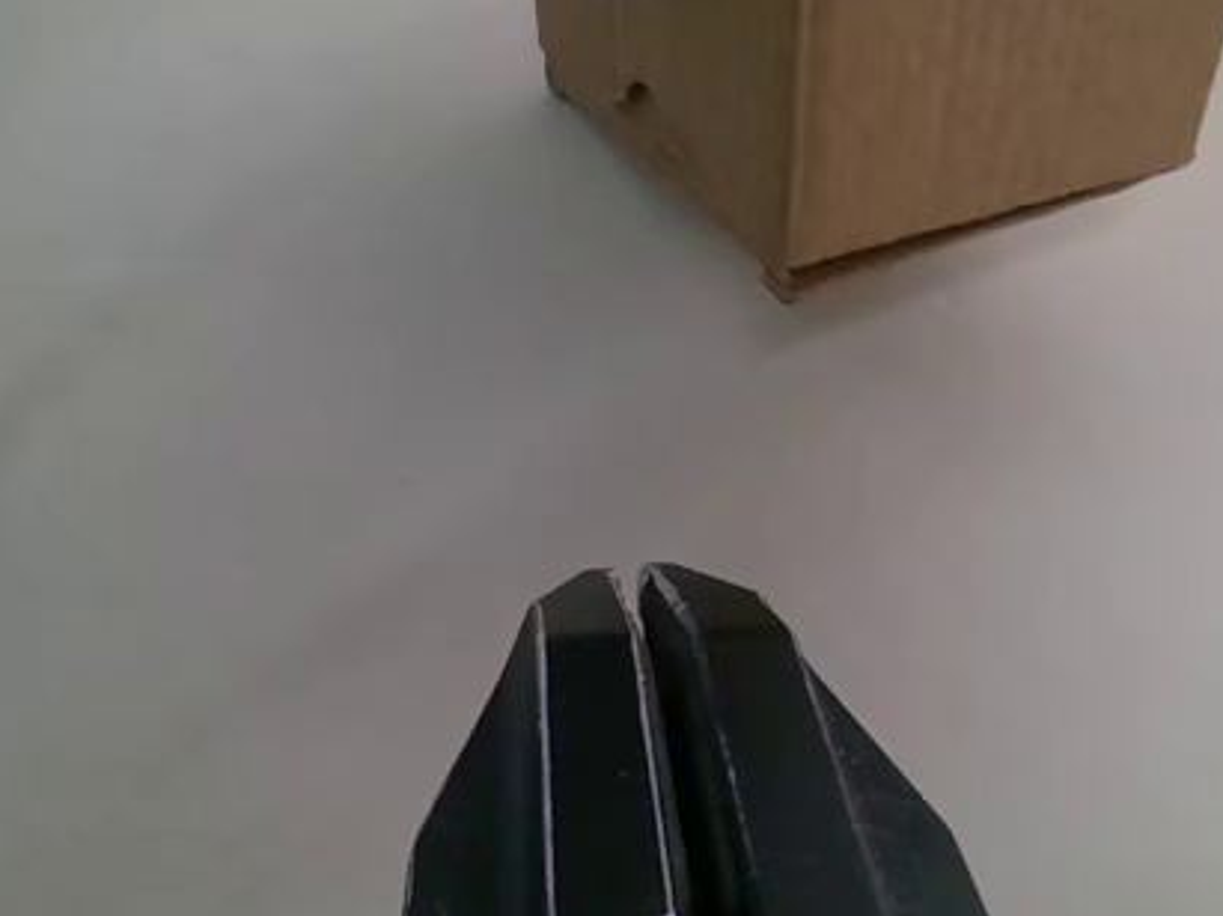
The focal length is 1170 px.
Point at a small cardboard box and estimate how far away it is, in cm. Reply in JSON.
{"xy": [870, 49], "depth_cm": 16.5}
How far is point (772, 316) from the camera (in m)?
0.199
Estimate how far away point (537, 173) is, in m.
0.224
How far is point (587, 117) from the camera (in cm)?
23.0
